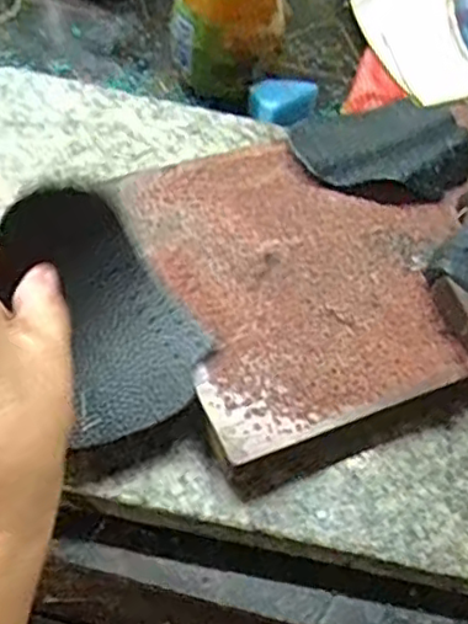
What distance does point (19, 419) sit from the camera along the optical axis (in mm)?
230

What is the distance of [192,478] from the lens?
314 mm

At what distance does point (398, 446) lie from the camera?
33.3cm

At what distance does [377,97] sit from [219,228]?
18.7cm

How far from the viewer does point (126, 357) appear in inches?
12.88

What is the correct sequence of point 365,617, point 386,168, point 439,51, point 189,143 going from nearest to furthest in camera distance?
1. point 365,617
2. point 386,168
3. point 189,143
4. point 439,51

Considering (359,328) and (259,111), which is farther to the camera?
(259,111)

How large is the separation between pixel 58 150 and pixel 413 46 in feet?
0.905

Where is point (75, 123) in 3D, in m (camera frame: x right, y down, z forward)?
(-0.094, -0.109, 0.462)

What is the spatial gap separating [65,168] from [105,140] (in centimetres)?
3.2

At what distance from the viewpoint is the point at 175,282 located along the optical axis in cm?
35.7

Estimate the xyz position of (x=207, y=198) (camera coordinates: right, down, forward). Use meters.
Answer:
(-0.013, -0.057, 0.397)

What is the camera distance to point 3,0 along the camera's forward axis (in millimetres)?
575

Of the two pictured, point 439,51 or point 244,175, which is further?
point 439,51

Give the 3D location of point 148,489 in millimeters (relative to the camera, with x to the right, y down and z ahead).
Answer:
(-37, 77, 309)

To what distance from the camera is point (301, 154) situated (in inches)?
16.52

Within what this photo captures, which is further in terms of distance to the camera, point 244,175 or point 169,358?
point 244,175

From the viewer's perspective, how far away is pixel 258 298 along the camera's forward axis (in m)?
0.354

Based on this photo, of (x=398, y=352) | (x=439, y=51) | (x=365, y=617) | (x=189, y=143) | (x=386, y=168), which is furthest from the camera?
(x=439, y=51)

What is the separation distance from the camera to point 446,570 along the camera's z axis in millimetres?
297

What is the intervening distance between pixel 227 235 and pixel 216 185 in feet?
0.122

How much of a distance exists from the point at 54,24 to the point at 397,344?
0.370 metres
